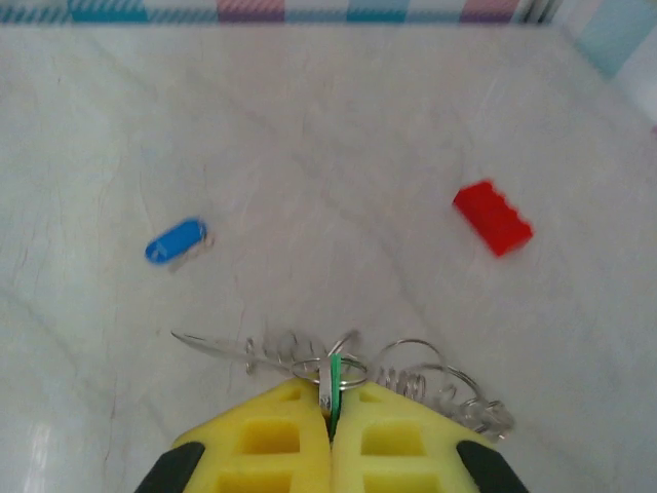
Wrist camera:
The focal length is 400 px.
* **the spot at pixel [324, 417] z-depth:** 7.2 cm
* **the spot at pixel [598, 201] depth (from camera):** 38.0 cm
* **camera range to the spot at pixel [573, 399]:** 27.2 cm
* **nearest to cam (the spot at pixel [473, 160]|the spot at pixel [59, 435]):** The spot at pixel [59, 435]
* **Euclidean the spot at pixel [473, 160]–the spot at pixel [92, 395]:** 36.7 cm
